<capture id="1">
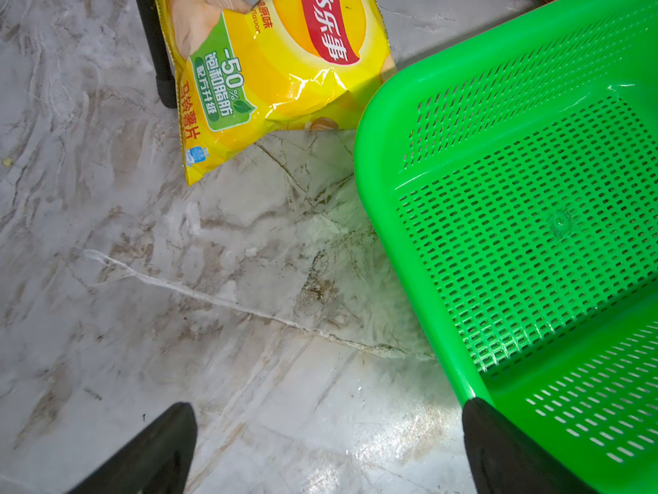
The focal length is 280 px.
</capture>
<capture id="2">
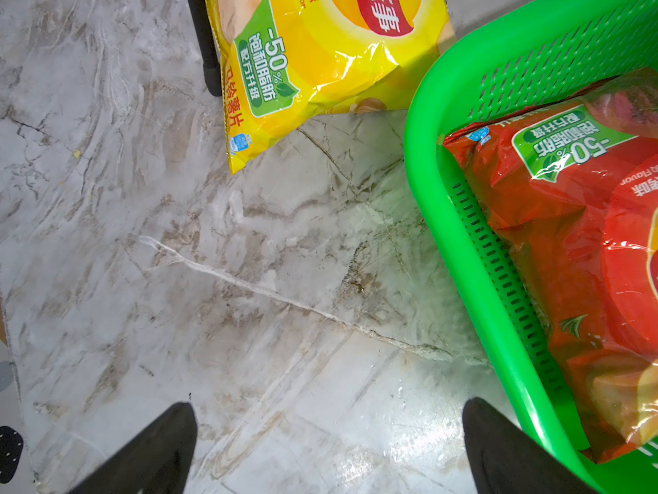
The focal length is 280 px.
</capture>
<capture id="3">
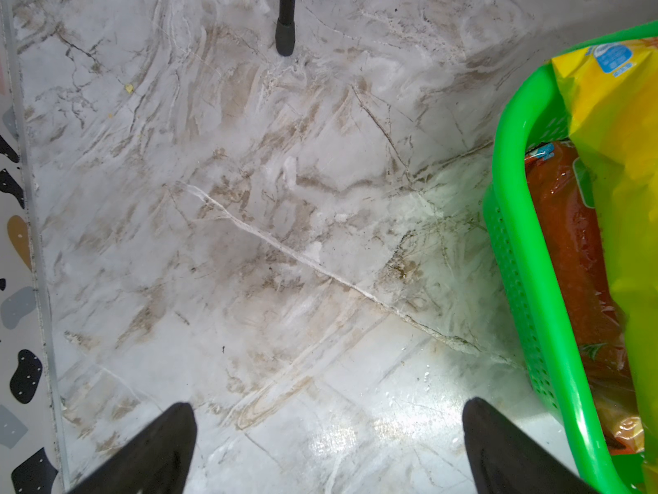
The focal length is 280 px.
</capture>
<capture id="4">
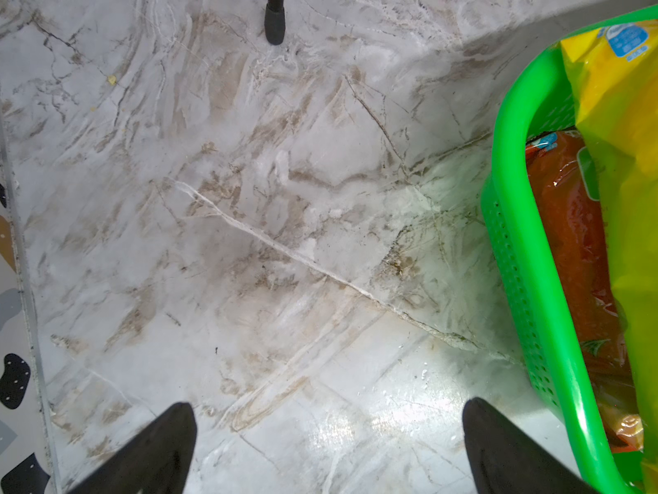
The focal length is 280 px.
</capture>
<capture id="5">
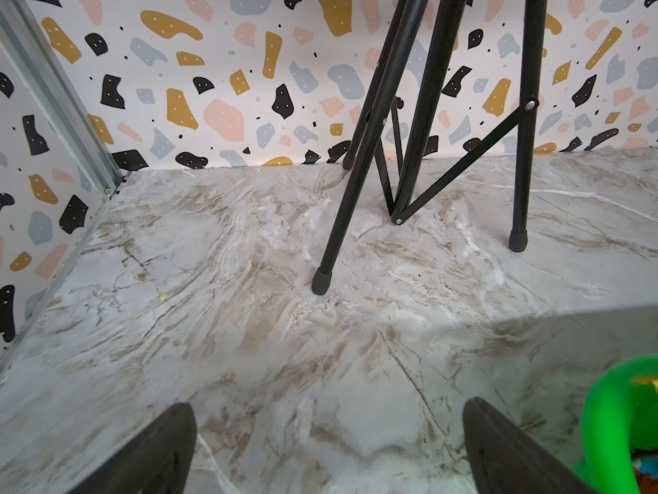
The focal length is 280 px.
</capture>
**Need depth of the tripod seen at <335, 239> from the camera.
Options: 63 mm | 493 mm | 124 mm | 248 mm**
248 mm

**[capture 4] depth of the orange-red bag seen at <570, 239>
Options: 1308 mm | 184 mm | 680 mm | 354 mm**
184 mm

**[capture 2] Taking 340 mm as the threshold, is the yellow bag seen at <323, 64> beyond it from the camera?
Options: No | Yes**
No

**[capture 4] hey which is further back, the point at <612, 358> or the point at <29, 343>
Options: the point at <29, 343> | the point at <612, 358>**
the point at <29, 343>

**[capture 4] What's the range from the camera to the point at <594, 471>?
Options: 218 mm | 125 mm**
125 mm

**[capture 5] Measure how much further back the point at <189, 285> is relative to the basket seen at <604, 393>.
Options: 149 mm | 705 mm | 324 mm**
149 mm

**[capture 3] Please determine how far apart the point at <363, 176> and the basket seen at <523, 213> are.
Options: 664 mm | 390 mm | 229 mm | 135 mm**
135 mm

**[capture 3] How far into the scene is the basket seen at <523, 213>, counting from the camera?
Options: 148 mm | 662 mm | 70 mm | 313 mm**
148 mm

